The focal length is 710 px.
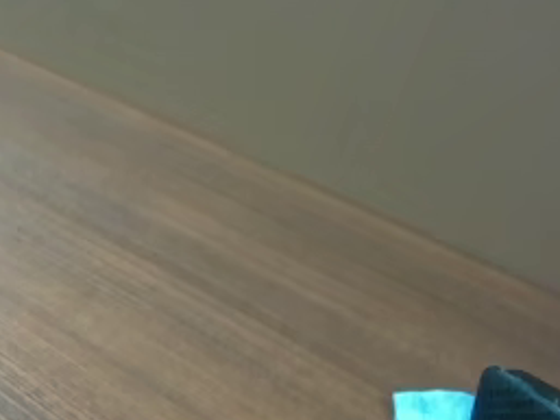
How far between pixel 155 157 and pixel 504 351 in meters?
0.312

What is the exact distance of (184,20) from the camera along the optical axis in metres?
0.658

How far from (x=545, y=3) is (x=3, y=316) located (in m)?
0.446

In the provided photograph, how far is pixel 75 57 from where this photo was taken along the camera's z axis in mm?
716

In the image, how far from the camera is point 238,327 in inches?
17.74

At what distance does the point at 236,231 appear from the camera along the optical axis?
55.5cm

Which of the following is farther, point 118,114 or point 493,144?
point 118,114

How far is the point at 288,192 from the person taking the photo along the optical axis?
64.4 cm

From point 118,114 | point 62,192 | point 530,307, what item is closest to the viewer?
point 62,192

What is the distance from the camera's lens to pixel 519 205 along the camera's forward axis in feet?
2.026

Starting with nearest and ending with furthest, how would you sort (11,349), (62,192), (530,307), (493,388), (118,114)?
(493,388) < (11,349) < (62,192) < (530,307) < (118,114)

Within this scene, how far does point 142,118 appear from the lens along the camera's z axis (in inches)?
27.13

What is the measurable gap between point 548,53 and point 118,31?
15.14 inches

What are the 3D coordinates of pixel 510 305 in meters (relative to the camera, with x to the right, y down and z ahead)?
(0.172, 0.071, 0.590)

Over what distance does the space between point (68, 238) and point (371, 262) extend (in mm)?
239

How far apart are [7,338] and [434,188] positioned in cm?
39.2

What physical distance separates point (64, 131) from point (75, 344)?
28.0 centimetres

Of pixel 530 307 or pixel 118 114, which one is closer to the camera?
pixel 530 307

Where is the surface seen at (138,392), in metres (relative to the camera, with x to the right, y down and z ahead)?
(-0.075, 0.095, 0.372)

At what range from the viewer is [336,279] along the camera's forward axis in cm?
54.1

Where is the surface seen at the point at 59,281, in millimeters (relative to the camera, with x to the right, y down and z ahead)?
(-137, 45, 428)

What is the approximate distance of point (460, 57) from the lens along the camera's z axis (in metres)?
0.590

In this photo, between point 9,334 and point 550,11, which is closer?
point 9,334
